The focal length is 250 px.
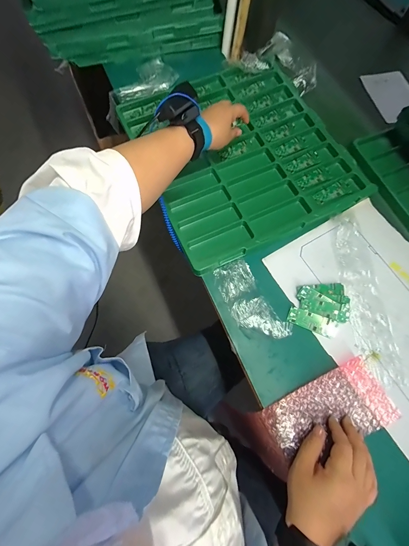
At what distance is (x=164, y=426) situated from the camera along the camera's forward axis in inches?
9.18

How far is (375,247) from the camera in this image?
1.489ft

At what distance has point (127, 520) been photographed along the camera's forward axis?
118mm

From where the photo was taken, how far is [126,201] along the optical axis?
0.929 ft

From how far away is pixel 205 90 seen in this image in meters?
0.541

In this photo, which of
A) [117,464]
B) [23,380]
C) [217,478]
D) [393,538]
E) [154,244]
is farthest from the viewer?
[154,244]

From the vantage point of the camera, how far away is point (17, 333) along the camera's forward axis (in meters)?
0.163

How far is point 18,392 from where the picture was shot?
147mm

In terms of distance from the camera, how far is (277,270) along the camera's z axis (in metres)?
0.435

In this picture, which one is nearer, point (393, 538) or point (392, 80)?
point (393, 538)

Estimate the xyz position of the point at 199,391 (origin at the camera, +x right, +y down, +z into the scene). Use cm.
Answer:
(-1.0, 25.0, 53.7)

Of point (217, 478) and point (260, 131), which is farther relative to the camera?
point (260, 131)

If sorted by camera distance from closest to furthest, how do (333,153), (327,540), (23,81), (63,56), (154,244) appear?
(327,540) < (333,153) < (63,56) < (154,244) < (23,81)

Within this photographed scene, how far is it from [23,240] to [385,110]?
719 millimetres

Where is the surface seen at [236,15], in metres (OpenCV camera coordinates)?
(0.064, -0.524, 0.519)

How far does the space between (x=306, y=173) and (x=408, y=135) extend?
22.2 centimetres

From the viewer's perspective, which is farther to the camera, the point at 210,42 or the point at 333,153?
the point at 210,42

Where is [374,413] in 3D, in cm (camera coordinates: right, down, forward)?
(24.0, 19.9, 36.0)

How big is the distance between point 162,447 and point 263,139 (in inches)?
20.78

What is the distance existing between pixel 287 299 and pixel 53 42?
27.34 inches

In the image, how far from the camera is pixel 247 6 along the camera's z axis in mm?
498

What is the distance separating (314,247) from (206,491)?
37.7 centimetres

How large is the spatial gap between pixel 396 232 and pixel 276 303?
266mm
